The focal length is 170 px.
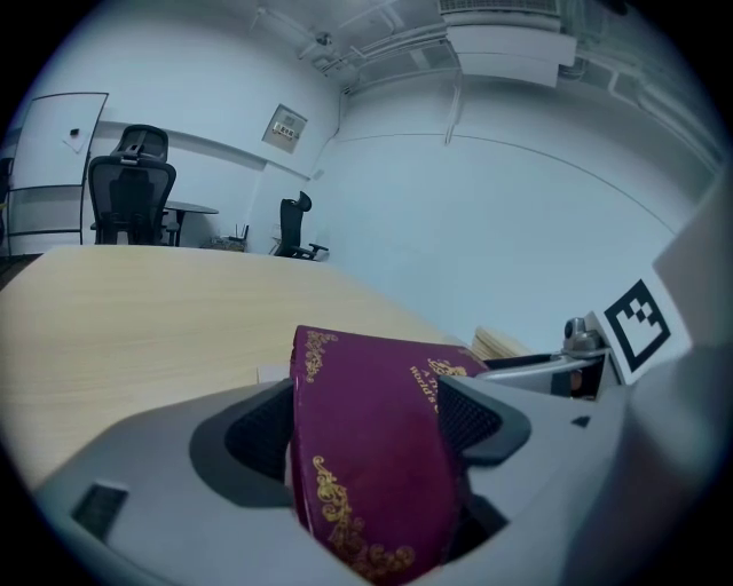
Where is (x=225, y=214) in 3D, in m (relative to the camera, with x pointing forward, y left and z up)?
(1.693, 1.759, 0.992)

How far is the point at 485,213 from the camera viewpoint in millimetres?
1058

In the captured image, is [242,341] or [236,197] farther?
[236,197]

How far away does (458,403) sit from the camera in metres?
0.064

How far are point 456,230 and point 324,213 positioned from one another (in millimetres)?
1623

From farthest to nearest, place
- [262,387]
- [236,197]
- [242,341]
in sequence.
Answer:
[236,197], [242,341], [262,387]

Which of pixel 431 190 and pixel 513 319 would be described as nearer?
pixel 513 319

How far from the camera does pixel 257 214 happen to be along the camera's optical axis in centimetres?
196.8

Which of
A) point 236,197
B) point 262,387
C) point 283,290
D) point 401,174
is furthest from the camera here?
point 236,197

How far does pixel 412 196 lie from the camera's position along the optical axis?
1397 millimetres

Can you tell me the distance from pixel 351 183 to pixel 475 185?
1.350 metres

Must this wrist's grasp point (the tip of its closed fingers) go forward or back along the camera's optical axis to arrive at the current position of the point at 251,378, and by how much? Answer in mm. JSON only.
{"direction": "forward", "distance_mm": 42}

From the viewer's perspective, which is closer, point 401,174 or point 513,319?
point 513,319

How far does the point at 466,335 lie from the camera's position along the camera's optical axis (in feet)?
3.852

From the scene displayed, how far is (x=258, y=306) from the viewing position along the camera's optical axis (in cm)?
27.3

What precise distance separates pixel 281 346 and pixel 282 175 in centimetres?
259.7

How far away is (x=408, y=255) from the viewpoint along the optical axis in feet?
4.763

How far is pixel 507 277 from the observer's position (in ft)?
3.262

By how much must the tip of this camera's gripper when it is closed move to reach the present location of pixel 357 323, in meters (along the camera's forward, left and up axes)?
(0.250, 0.025, -0.009)

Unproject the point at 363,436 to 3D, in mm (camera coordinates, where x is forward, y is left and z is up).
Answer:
(65, 1, -64)

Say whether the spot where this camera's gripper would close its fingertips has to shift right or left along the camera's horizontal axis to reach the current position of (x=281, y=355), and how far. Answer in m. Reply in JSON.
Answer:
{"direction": "left", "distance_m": 0.115}

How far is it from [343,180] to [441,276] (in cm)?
166.2

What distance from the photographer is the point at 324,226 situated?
2.094 metres

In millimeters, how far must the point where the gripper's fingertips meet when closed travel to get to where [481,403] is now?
68

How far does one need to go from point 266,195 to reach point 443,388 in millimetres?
2672

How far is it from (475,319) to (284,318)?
50.51 inches

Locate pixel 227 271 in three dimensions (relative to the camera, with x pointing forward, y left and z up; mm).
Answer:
(331, 316, 50)
